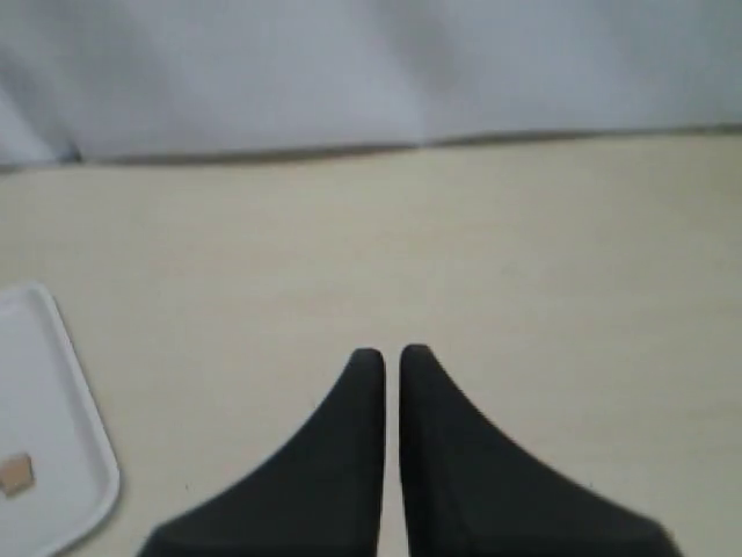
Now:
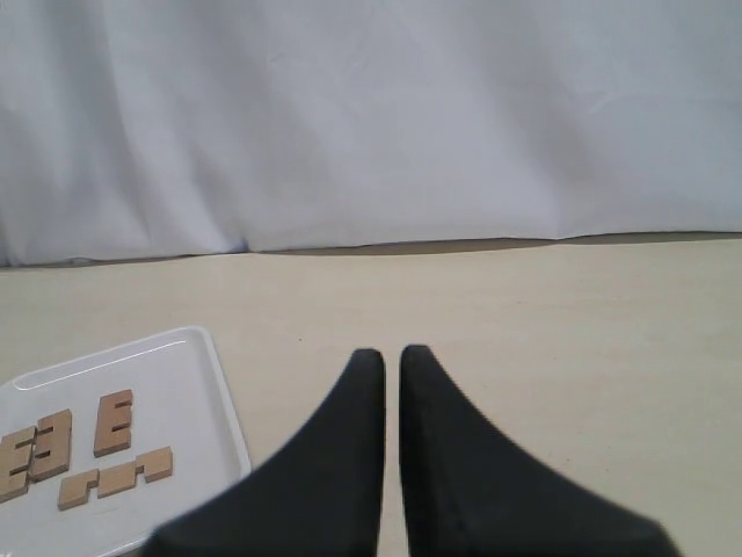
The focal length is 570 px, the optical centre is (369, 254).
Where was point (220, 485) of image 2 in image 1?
[90, 491]
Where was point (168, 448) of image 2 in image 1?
[24, 454]
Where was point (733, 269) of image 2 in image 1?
[583, 170]
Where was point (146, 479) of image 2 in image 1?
[7, 494]
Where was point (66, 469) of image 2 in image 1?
out of view
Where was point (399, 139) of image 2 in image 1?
[242, 39]
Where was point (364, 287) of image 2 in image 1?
[222, 211]
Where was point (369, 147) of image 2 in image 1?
[206, 48]
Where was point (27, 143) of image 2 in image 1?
out of view
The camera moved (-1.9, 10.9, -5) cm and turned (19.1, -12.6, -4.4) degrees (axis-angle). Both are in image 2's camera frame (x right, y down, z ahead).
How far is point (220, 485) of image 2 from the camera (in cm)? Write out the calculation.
Same point in image 1: (90, 491)
Lens distortion: small
With the camera's turn undone = (90, 491) rotated by (-19.1, 12.6, 4.4) degrees = (166, 700)
Shift in y = 700 - 485 = 215 px
Pixels from centre = 700 - 254 = 446 px
Depth = (focal length × move down - pixels from centre × move ahead) / shift = (570 × 10.9 - 446 × (-5)) / 215 = (6213 - (-2230)) / 215 = 8443 / 215 = 39.3 cm
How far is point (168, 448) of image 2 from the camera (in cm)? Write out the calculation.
Same point in image 1: (24, 454)
Lens distortion: small
With the camera's turn undone = (24, 454) rotated by (-19.1, 12.6, 4.4) degrees = (112, 639)
Shift in y = 639 - 448 = 191 px
Pixels from centre = 639 - 254 = 385 px
Depth = (focal length × move down - pixels from centre × move ahead) / shift = (570 × 10.9 - 385 × (-5)) / 191 = (6213 - (-1925)) / 191 = 8138 / 191 = 42.6 cm
